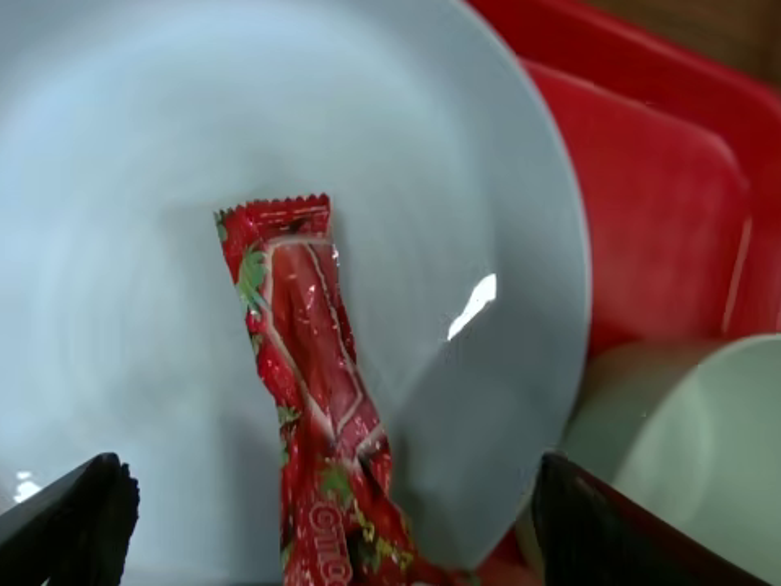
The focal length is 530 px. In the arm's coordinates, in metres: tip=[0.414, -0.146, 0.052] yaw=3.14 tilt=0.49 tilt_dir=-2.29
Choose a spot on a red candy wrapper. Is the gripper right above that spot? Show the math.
Red candy wrapper: at (308, 352)
Going straight down, the gripper lands at: (284, 420)
Error right in the picture ≈ 0.006 m
Error up in the picture ≈ 0.017 m
Picture right, in the arm's axes = (cos(yaw), sin(yaw)) = (cos(3.14), sin(3.14)) = (-1.000, 0.002)
Picture up, in the arm's axes = (-sin(yaw), cos(yaw)) = (-0.002, -1.000)
Move = error right · picture right + error up · picture up = 0.006 · (-1.000, 0.002) + 0.017 · (-0.002, -1.000) = (-0.006, -0.017) m
Goal = tip + move = (0.414, -0.146) + (-0.006, -0.017) = (0.408, -0.163) m
Distance to move = √((-0.006)² + (-0.017)²) = 0.018 m
Lined up (within 0.02 m)? 0.018 < 0.02, so yes
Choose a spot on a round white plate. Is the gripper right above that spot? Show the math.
Round white plate: at (57, 293)
Going straight down, the gripper lands at: (284, 420)
Error right in the picture ≈ -0.051 m
Error up in the picture ≈ 0.030 m
Picture right, in the arm's axes = (cos(yaw), sin(yaw)) = (cos(3.14), sin(3.14)) = (-1.000, 0.002)
Picture up, in the arm's axes = (-sin(yaw), cos(yaw)) = (-0.002, -1.000)
Move = error right · picture right + error up · picture up = -0.051 · (-1.000, 0.002) + 0.030 · (-0.002, -1.000) = (0.051, -0.030) m
Goal = tip + move = (0.414, -0.146) + (0.051, -0.030) = (0.465, -0.176) m
Distance to move = √(0.051² + (-0.030)²) = 0.059 m
Lined up (within 0.02 m)? 0.059 ≥ 0.02, so no
